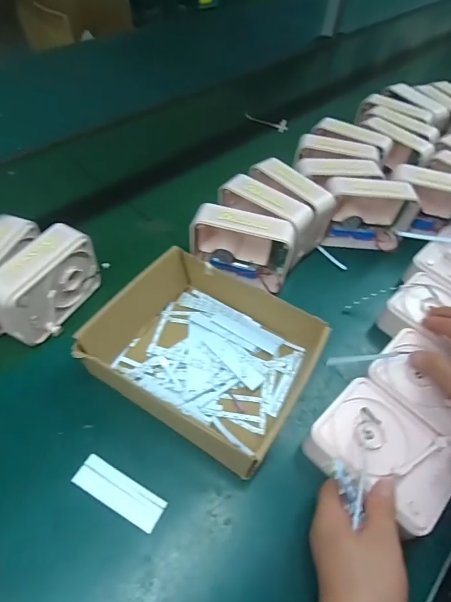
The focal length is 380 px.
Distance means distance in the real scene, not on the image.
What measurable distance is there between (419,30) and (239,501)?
247.8 cm

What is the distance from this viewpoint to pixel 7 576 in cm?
31.4

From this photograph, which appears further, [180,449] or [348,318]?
[348,318]

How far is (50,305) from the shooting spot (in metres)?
0.429

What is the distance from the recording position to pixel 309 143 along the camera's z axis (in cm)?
58.0

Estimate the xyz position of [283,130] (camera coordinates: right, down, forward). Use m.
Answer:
(0.123, -0.364, 0.805)

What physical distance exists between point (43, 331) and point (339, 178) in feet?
1.453

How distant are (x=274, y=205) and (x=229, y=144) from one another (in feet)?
1.155

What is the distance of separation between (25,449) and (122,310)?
6.48 inches

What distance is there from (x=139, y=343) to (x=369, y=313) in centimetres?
30.0

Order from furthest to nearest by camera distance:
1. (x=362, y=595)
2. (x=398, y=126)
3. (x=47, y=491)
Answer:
1. (x=398, y=126)
2. (x=47, y=491)
3. (x=362, y=595)

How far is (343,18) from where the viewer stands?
81.02 inches

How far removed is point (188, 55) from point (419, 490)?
69.72 inches

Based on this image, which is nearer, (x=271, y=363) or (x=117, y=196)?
(x=271, y=363)

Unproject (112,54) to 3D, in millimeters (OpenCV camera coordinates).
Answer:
(-487, -1060, 1624)

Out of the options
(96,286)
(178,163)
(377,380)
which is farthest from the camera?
(178,163)

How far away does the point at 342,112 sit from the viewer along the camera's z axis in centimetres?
80.6

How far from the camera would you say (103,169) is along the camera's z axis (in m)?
0.691

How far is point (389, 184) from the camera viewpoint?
51.9 centimetres

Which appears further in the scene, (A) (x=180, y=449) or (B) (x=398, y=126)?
(B) (x=398, y=126)

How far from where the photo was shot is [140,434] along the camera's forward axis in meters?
0.390

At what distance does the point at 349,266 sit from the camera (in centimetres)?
56.1

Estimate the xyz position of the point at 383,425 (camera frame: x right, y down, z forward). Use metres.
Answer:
(0.158, 0.124, 0.378)
